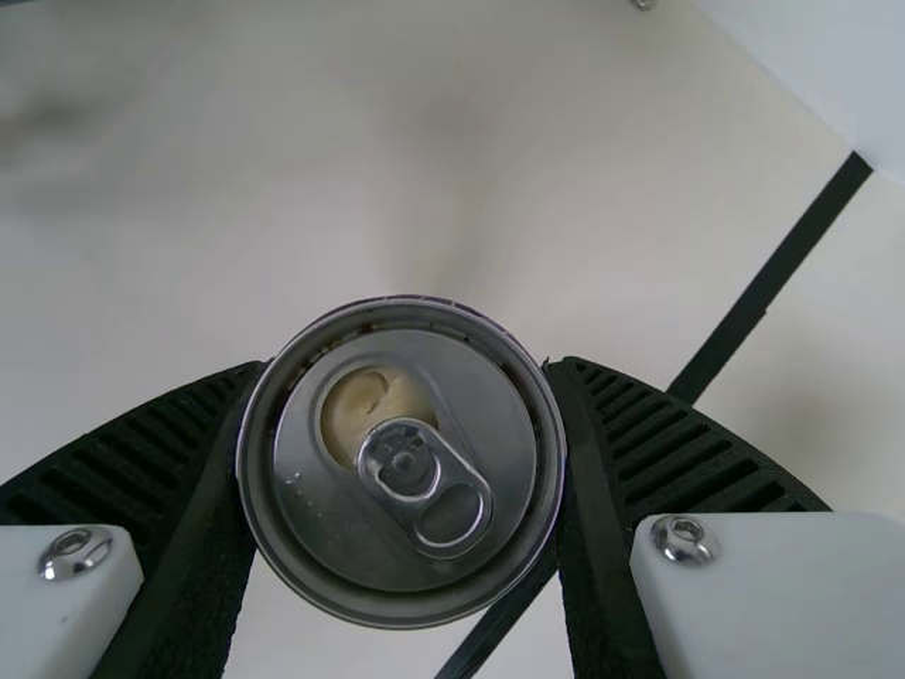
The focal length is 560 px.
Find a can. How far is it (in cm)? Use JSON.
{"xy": [400, 460], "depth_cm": 9.1}
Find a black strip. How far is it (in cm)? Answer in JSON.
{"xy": [761, 290], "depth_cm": 33.7}
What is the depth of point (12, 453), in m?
0.300
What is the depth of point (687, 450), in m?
0.084
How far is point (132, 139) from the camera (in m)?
0.306
